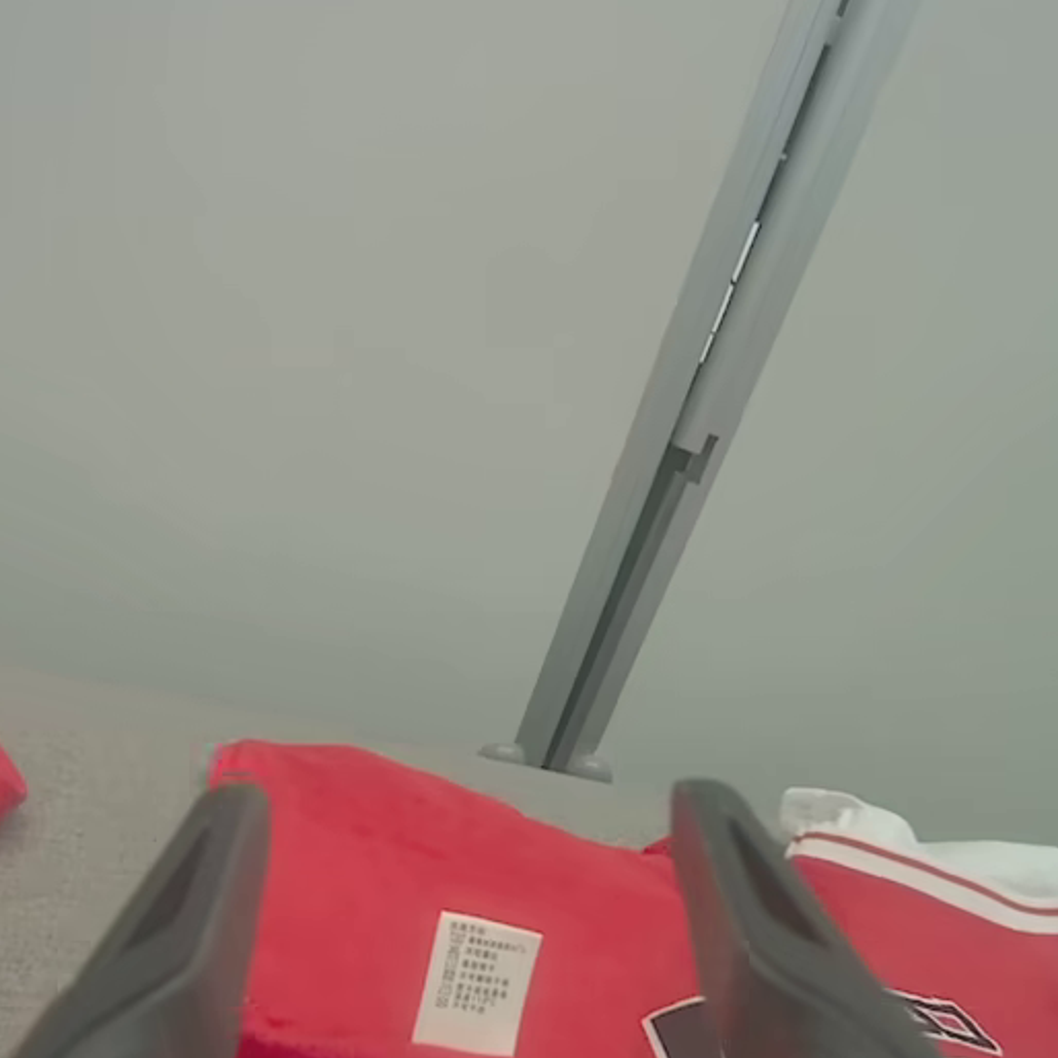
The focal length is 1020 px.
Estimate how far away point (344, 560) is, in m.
0.666
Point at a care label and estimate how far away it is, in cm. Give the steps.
Pixel: (480, 947)
Opposite edges: (462, 1051), (491, 920)
Span in the image = sqrt((491 - 462)^2 + (1051 - 920)^2) = 134 px
Actual span ≈ 3.2 cm
Depth = focal length * actual span / span in the image = 1020 * 3.2 / 134 = 24.4 cm
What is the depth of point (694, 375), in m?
0.671
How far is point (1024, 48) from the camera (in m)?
0.620
